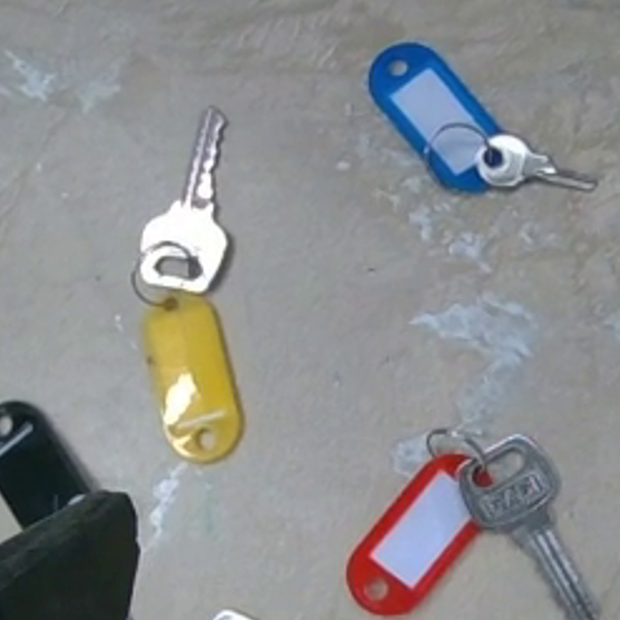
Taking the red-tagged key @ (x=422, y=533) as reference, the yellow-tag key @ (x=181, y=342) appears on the left side in the photo.
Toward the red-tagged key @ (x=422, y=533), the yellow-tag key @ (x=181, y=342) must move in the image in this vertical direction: down.
